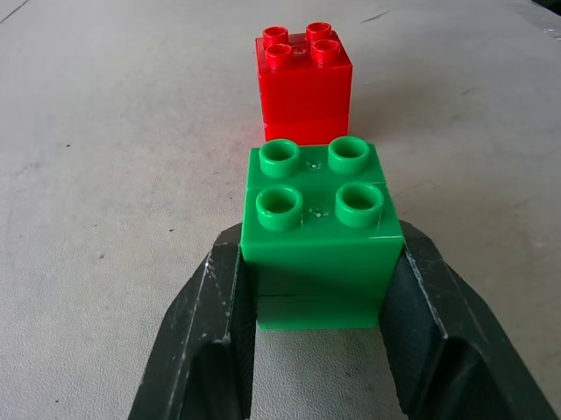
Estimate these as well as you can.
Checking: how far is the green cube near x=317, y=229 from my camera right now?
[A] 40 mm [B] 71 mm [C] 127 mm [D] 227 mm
B
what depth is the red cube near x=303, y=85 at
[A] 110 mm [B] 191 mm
A
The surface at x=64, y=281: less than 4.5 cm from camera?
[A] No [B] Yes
A
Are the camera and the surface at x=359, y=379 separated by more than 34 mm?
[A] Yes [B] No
A
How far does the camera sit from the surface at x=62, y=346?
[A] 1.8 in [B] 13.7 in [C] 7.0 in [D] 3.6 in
D
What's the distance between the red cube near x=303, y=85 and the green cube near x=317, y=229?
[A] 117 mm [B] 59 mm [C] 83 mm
B
